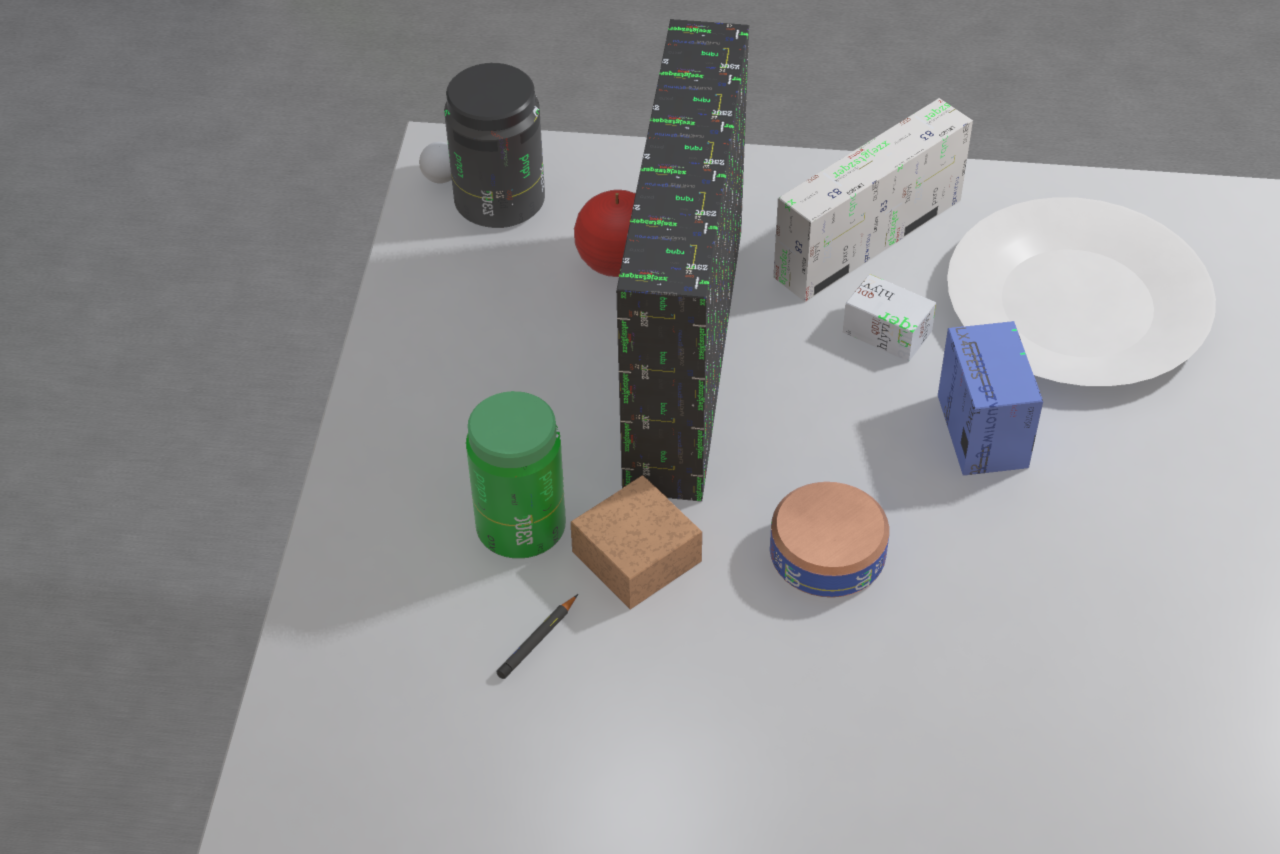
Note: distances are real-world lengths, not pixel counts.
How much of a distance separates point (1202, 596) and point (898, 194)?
1.357 ft

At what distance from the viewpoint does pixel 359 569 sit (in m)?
1.447

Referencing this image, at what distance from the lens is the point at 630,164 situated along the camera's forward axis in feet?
5.676

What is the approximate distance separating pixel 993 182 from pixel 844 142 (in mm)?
1022

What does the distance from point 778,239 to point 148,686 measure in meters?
0.951

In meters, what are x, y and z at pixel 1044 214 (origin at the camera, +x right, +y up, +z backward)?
(0.338, 0.178, -1.660)

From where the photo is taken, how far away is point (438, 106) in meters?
2.775

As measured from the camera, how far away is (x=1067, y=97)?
9.097 feet

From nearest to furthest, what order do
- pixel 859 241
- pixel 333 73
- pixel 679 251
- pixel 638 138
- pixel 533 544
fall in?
pixel 679 251, pixel 533 544, pixel 859 241, pixel 638 138, pixel 333 73

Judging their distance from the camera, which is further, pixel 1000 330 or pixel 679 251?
pixel 1000 330

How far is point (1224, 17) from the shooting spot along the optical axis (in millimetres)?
2885

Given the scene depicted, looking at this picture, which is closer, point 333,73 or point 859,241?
point 859,241

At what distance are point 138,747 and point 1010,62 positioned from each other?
154.1cm

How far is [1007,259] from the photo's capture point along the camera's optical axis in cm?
163.8

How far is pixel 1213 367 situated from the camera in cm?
156.7

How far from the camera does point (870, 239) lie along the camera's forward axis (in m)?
1.629

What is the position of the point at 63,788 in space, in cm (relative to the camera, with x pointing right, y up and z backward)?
(-60.1, -37.7, -207.0)
